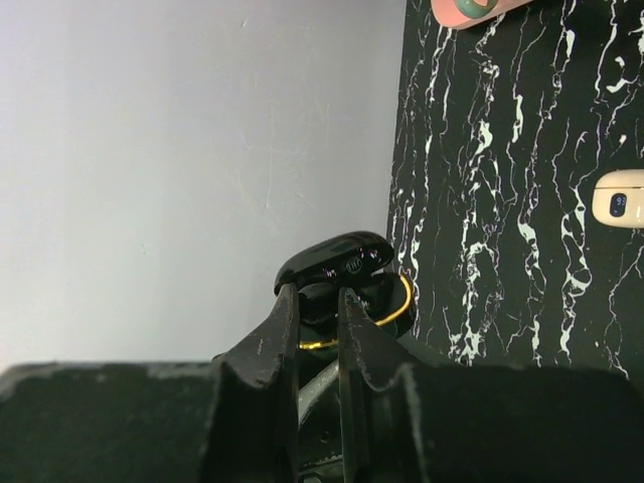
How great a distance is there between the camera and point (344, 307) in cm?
11.9

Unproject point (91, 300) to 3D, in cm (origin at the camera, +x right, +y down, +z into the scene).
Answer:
(-37.3, 8.7, 62.0)

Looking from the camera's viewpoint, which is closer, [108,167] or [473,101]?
[473,101]

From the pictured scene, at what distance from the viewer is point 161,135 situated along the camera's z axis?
62.7 cm

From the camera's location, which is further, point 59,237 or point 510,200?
point 59,237

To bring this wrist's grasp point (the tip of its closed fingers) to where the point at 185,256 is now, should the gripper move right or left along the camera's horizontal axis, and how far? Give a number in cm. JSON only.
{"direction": "left", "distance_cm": 23.3}

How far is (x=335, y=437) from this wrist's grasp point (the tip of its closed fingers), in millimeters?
107

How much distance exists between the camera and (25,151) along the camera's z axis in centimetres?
57.1

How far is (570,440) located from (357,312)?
85 mm

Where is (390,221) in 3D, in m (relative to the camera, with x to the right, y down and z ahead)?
(0.115, -0.042, 0.701)

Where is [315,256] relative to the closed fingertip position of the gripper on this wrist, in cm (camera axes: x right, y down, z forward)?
(-0.3, -1.5, 1.6)

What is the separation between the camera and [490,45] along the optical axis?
0.48 metres

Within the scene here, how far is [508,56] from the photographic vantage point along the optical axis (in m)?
0.46

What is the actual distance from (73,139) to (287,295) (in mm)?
612

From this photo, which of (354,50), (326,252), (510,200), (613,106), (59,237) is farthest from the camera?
(354,50)

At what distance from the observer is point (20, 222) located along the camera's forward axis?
57.9cm

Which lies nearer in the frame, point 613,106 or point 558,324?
point 613,106

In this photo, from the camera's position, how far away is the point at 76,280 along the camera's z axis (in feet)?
2.00

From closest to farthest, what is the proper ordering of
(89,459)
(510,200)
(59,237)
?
(89,459)
(510,200)
(59,237)

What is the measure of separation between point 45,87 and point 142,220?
0.762ft

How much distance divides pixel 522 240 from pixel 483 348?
0.14 meters

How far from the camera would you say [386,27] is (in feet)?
2.38

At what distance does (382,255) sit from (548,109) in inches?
13.40

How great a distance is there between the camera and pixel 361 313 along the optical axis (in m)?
0.11

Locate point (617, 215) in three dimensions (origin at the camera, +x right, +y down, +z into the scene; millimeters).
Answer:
(229, -23, 305)

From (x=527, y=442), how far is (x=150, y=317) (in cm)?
70.0

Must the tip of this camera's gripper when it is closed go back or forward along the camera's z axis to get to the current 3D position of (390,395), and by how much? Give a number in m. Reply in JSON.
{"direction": "back", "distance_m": 0.107}
